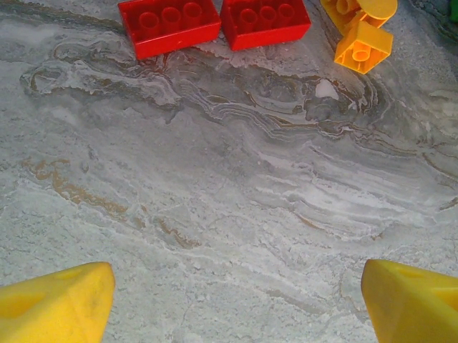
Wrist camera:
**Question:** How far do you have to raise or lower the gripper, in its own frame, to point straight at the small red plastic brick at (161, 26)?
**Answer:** 7.9 cm up

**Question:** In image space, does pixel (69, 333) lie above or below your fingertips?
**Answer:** below

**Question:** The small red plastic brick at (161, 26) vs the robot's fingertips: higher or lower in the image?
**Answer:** higher

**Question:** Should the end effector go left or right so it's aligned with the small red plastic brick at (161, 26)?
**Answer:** left

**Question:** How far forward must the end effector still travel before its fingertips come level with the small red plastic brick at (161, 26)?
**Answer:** 14.9 cm

